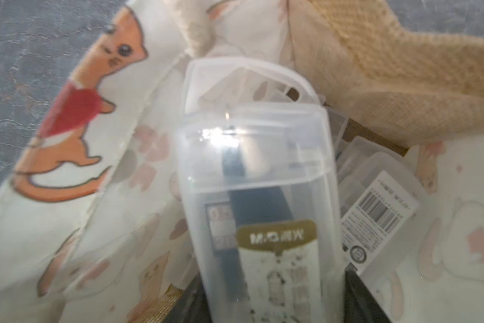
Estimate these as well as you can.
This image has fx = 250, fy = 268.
> You're trying to reach the canvas bag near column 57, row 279. Move left or right?
left
> What's the camera's distance to the canvas bag (mm)? No need to be exact.
95
> Homework: in the wrist camera image, how far above or below the gripper axis is the canvas bag (mm)? No need to be exact.
2 up
